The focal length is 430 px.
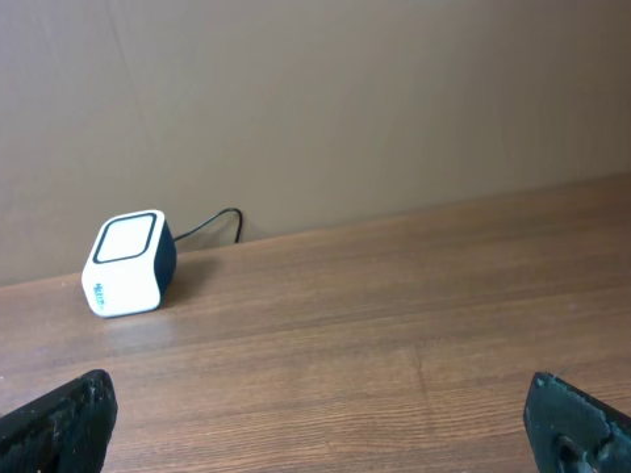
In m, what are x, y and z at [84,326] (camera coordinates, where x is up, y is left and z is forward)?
(-0.107, 0.275, 0.509)

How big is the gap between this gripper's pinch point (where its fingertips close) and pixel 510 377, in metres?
0.280

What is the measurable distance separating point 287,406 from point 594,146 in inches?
21.97

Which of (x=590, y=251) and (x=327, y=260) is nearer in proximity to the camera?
(x=590, y=251)

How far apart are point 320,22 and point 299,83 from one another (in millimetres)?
76

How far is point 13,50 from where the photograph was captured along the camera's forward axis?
53.5cm

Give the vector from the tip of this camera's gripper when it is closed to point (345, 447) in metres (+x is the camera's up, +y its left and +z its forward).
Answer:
(-0.111, -0.020, 0.199)

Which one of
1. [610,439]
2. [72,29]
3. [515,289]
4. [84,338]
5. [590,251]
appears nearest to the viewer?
[610,439]

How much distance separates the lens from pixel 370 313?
16.80 inches

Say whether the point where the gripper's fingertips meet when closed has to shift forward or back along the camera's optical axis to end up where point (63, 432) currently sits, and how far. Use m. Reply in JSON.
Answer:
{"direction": "back", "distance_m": 0.018}

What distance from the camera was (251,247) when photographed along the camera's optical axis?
24.45 inches

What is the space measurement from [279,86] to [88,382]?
0.523 metres

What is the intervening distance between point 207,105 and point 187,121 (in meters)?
0.036

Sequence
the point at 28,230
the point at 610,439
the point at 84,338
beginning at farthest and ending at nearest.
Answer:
1. the point at 28,230
2. the point at 84,338
3. the point at 610,439

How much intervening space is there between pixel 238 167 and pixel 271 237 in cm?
11.8

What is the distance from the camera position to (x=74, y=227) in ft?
2.118

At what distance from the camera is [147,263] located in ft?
1.630

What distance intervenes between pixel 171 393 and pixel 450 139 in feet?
1.537

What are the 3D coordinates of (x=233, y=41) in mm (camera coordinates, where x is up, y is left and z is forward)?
(244, 103, 532)

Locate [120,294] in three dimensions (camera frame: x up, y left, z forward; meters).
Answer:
(-0.069, 0.229, 0.502)

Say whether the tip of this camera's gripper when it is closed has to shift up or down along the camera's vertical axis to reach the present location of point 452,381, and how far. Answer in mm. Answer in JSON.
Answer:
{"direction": "down", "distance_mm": 78}

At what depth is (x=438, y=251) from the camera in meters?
0.513

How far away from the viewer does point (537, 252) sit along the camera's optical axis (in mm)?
470

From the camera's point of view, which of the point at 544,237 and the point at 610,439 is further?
the point at 544,237

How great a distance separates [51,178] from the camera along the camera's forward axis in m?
0.611

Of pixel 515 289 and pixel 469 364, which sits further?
pixel 515 289

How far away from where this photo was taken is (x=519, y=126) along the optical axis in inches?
22.95
